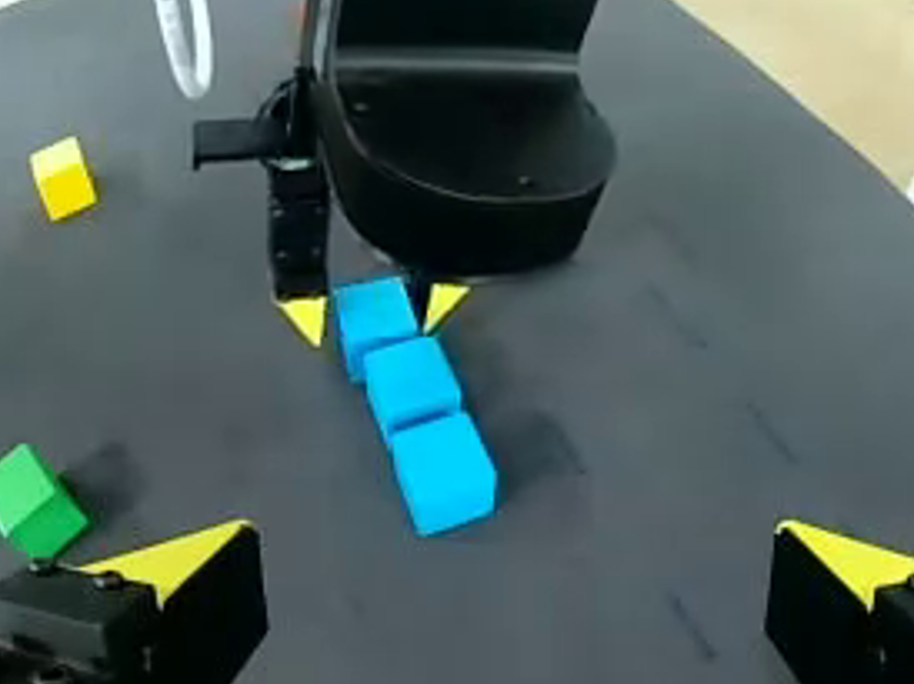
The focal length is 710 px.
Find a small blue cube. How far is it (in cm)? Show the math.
Location: (441, 462)
Endpoints: (400, 488), (489, 458)
Size in the image = sqrt((489 - 400)^2 + (488 - 458)^2) = 94 px
Real size ≈ 3.2 cm
Depth = focal length * real size / size in the image = 710 * 3.2 / 94 = 24.2 cm
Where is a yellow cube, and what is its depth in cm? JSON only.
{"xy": [58, 168], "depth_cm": 32.2}
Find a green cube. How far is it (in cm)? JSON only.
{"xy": [28, 502], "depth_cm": 20.1}
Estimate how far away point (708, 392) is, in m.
0.307
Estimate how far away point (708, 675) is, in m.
0.220
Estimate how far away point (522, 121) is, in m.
0.169
